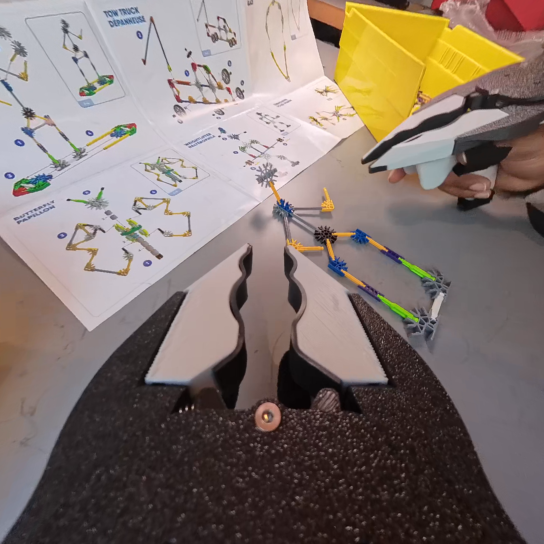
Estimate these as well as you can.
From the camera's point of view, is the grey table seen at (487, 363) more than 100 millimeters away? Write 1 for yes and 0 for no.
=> 1
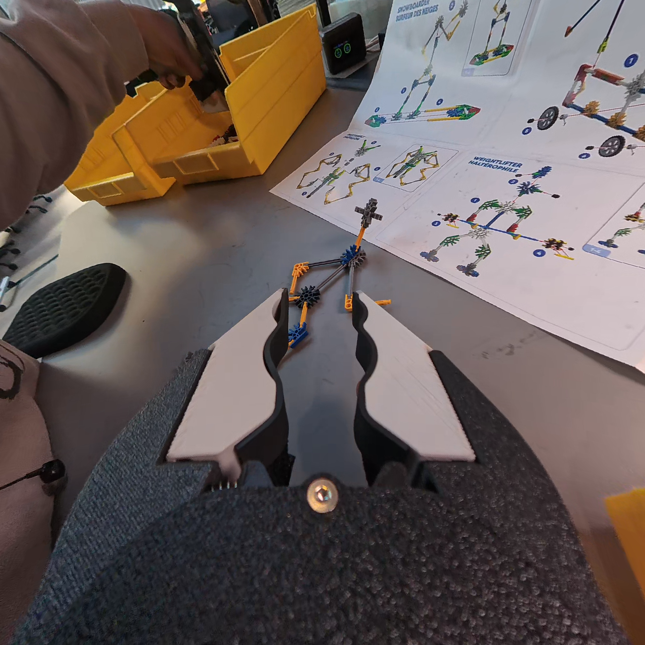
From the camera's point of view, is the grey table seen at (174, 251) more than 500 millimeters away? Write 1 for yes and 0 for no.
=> 0
